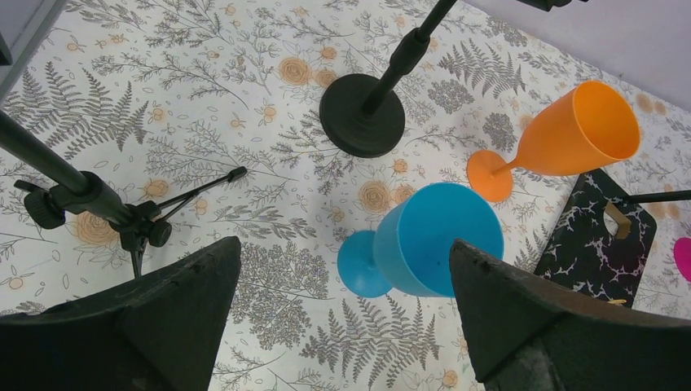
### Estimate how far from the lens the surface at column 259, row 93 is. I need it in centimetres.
40.7 cm

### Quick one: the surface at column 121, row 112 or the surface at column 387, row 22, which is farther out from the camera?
the surface at column 387, row 22

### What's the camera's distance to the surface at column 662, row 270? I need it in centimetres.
53.5 cm

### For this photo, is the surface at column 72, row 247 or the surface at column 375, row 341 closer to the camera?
the surface at column 72, row 247

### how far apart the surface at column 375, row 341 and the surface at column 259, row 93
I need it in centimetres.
30.8 cm

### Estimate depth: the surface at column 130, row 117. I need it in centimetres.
35.7 cm

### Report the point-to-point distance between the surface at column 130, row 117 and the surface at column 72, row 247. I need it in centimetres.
13.7 cm

